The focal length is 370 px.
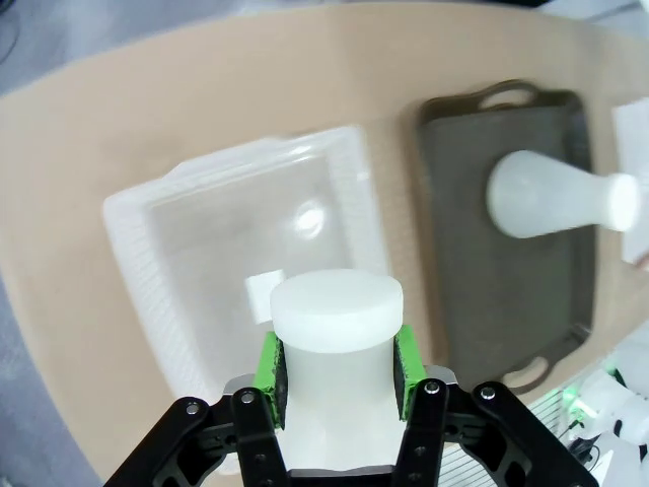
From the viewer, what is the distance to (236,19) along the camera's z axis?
31.2 centimetres

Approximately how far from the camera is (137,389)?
0.357 metres

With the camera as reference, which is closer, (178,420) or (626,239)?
(178,420)

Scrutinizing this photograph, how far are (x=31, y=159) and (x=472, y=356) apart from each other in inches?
22.61

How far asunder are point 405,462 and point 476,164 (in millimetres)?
379

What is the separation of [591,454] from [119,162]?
1.509m

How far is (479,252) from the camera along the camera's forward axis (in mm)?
417

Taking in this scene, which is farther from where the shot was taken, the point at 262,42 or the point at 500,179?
the point at 500,179

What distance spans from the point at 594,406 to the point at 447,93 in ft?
3.036

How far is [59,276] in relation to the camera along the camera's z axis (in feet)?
1.044

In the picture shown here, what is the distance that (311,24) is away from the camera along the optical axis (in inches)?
12.94

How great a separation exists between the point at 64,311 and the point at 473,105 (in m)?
0.502

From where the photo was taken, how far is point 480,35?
1.205 feet

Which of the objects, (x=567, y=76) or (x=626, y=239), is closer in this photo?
(x=567, y=76)

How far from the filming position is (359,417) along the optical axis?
5.63 inches

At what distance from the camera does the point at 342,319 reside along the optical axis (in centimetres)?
12.9

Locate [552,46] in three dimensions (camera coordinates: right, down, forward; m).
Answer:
(0.322, -0.286, 0.392)

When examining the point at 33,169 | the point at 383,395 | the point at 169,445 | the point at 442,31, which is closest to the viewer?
the point at 169,445

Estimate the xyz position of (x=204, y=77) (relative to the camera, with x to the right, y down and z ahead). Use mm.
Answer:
(-116, -166, 318)

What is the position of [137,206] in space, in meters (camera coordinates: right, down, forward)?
(-0.164, -0.037, 0.293)

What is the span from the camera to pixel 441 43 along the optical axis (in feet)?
1.181

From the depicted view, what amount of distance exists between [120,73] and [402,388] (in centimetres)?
36.5

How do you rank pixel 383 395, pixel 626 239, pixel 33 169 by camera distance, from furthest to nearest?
pixel 626 239, pixel 33 169, pixel 383 395
